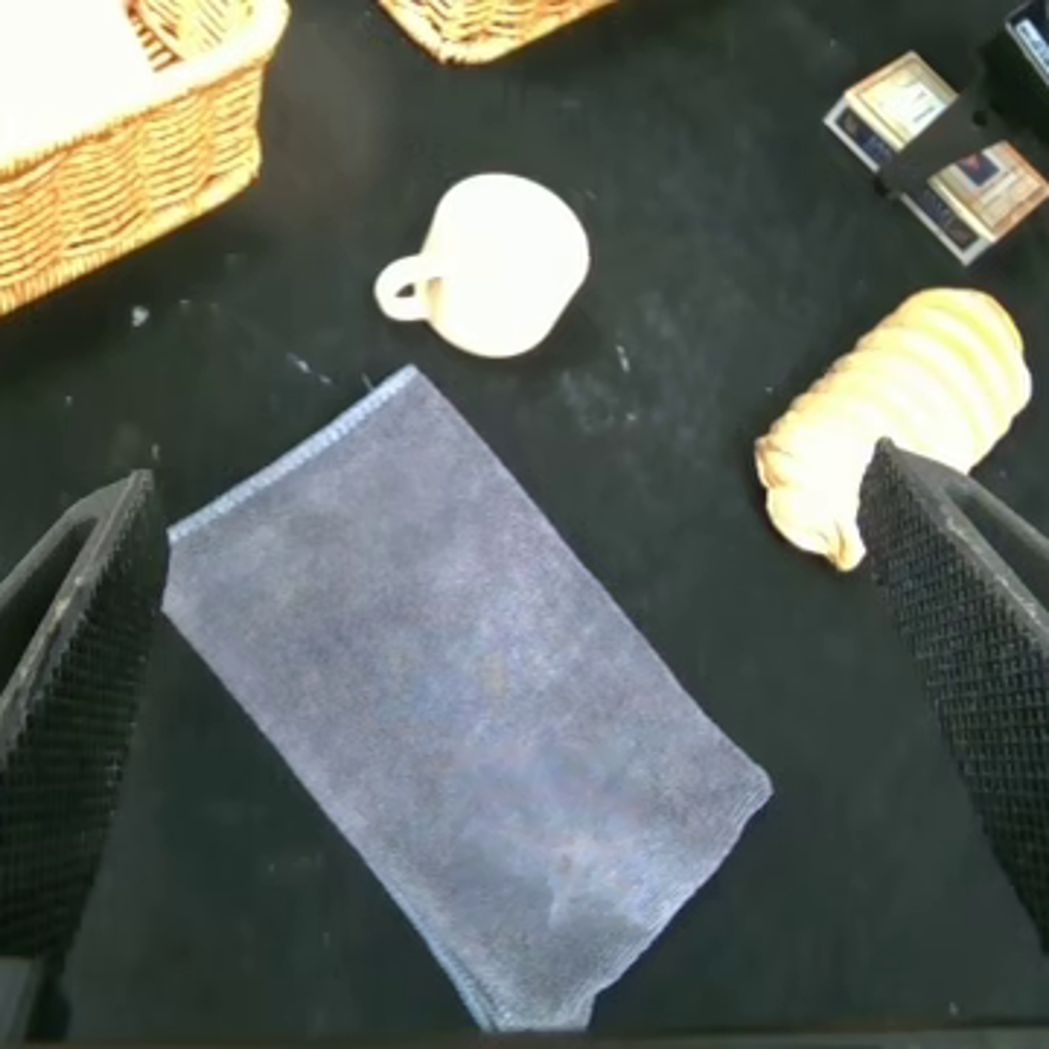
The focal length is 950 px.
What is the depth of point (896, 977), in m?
0.289
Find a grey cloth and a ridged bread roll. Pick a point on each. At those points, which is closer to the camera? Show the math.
Grey cloth: at (502, 747), depth ~ 27.5 cm
Ridged bread roll: at (930, 383), depth ~ 34.9 cm
Comparison: 27.5 < 34.9
Answer: grey cloth
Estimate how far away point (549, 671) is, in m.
0.289
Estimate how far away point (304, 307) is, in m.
0.328
